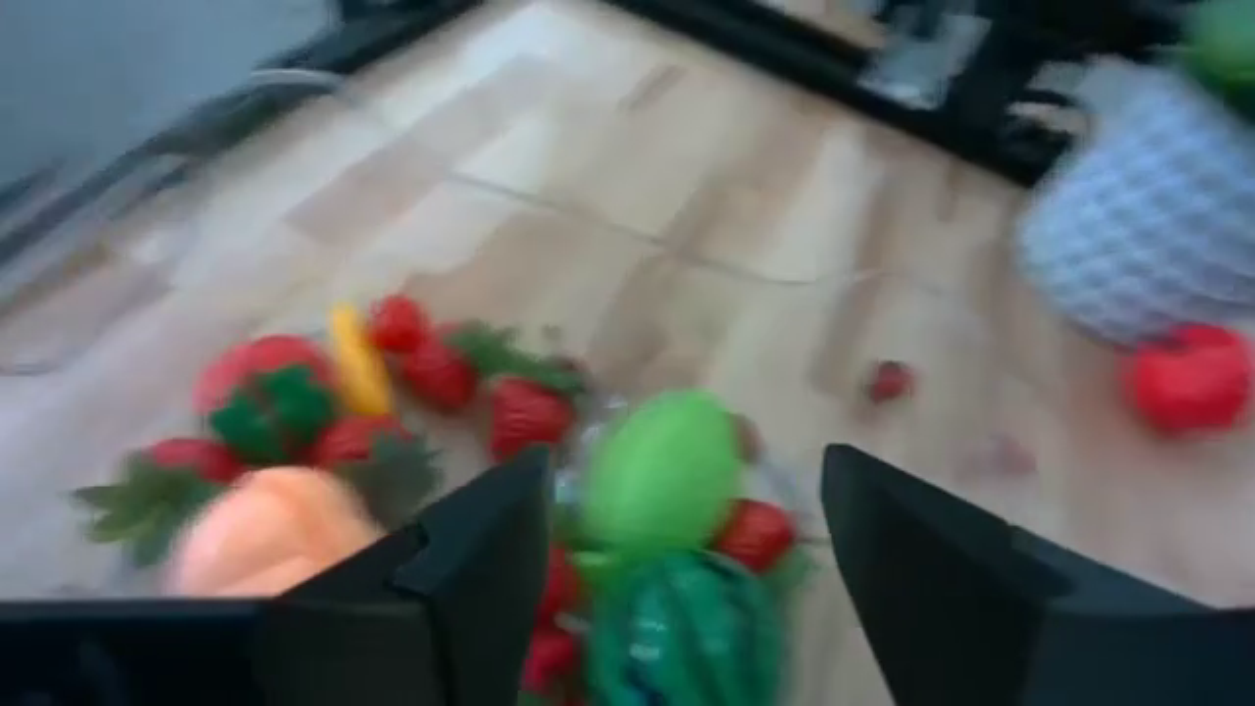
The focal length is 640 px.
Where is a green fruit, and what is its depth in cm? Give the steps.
Position in the image: (663, 467)
Opposite edges: (587, 475), (740, 475)
Size in the image = 740 - 587 = 153 px
Actual size ≈ 5.4 cm
Depth = focal length × actual size / size in the image = 640 × 5.4 / 153 = 22.6 cm
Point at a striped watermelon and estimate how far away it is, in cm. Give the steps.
Position in the image: (687, 640)
Opposite edges: (593, 628), (779, 628)
Size in the image = 779 - 593 = 186 px
Actual size ≈ 5.2 cm
Depth = focal length × actual size / size in the image = 640 × 5.2 / 186 = 17.9 cm
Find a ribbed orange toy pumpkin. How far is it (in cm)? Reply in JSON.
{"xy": [285, 526], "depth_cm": 17.7}
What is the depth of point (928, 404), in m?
0.321
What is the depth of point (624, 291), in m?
0.325
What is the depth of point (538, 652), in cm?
19.3
